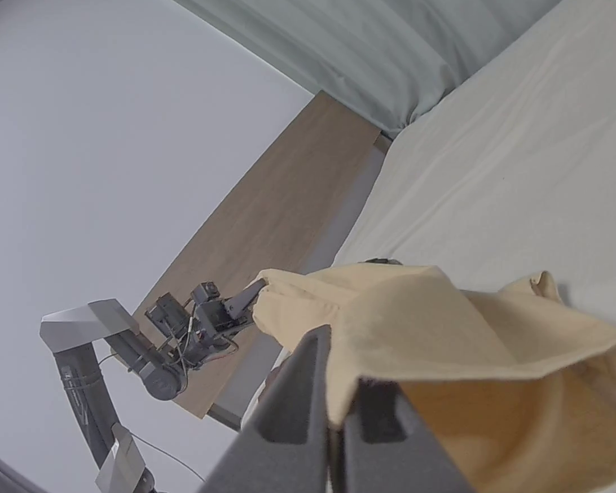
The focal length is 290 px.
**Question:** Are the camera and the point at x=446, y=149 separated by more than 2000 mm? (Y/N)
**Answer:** N

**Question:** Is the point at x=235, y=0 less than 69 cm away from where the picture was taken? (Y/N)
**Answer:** N

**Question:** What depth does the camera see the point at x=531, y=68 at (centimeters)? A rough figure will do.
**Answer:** 54 cm

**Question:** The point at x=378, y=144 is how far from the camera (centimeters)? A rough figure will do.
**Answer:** 143 cm

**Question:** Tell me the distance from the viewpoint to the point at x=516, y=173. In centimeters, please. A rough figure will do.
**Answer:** 45 cm

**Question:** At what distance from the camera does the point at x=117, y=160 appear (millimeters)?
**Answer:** 1085 mm

